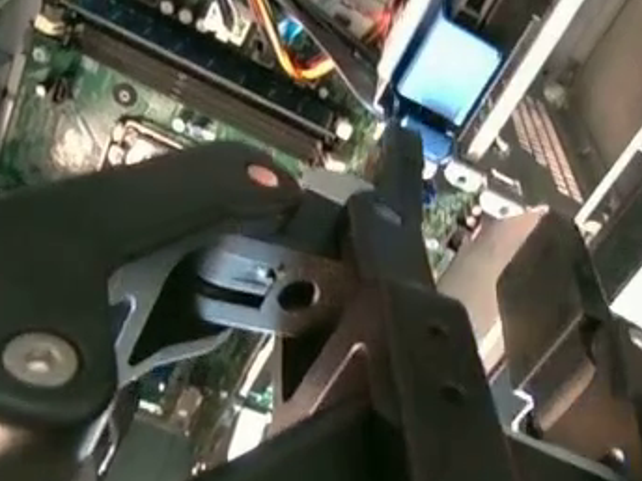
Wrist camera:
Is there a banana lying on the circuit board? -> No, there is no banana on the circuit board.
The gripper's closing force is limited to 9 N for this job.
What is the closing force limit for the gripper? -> The limit is 9 N.
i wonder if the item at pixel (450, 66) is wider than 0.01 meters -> yes
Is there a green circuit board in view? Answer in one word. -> Yes
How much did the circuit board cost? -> I can't tell what the circuit board cost from a photo.
